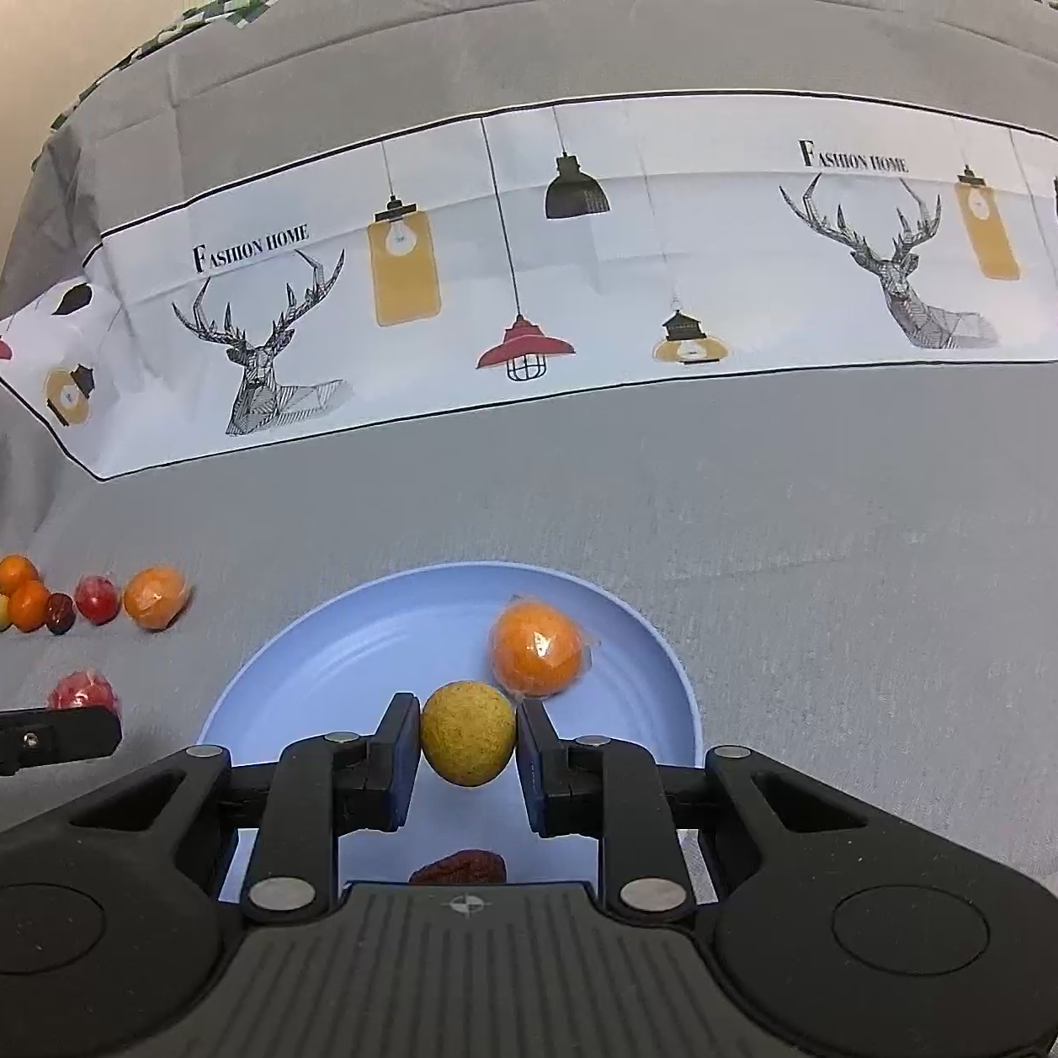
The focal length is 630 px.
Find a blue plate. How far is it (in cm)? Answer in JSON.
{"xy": [416, 629], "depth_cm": 30.1}
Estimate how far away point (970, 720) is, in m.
0.20
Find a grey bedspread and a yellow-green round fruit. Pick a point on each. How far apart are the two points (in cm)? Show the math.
Grey bedspread: at (893, 579), depth ≈ 26.3 cm
Yellow-green round fruit: at (467, 731), depth ≈ 13.1 cm
Gap in the image plane ≈ 21.2 cm
Depth gap = 26.3 - 13.1 = 13.2 cm
Total distance = sqrt(gap in the image plane^2 + depth gap^2) = sqrt(21.2^2 + 13.2^2) = 25.0 cm
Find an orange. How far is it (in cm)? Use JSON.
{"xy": [28, 602], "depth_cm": 37.2}
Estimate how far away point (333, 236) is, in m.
0.55
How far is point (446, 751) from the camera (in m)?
0.13
